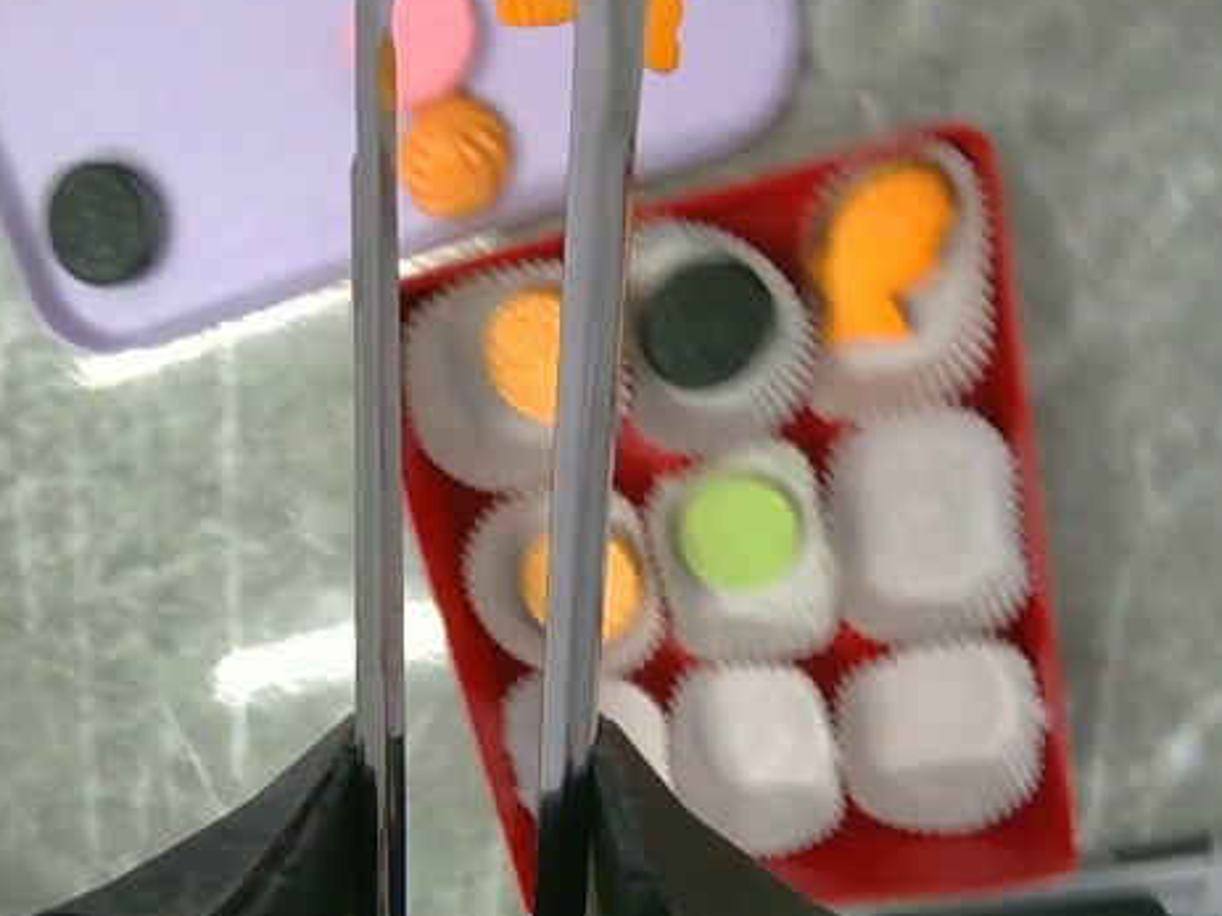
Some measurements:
Operator: Quick one: tapping the black disc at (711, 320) to move it nearer the orange swirl cookie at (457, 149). right or left side, as seen in the image?
Robot: Right.
Operator: Always grabbing the leftmost remaining item in view, which of the orange swirl cookie or the black disc gets picked second?
Robot: The black disc.
